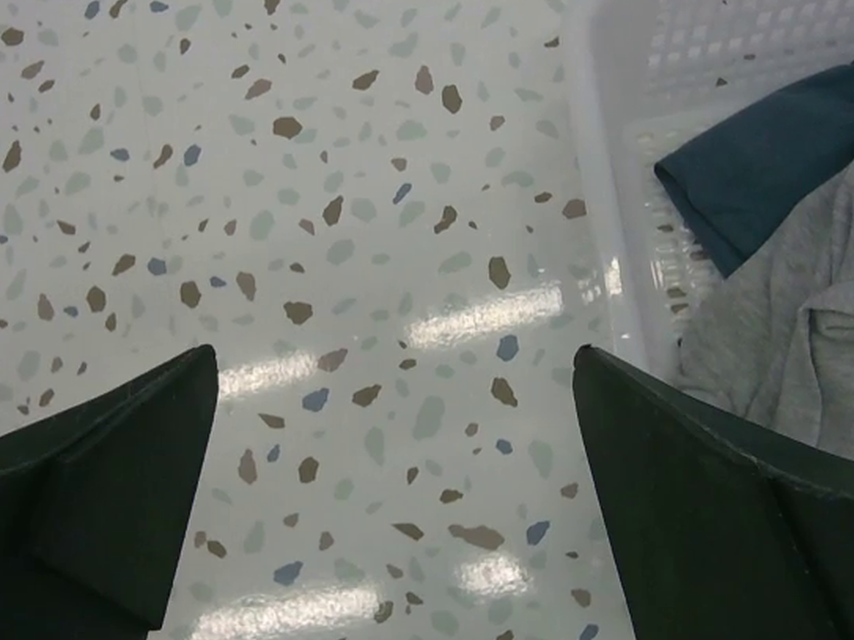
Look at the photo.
1. Quick one: left or right to back the gripper off from the white lattice basket seen at (604, 139)?
left
2. Is the dark blue cloth seen at (758, 162) inside the sphere of radius 200 mm centered on the gripper fingertips?
no
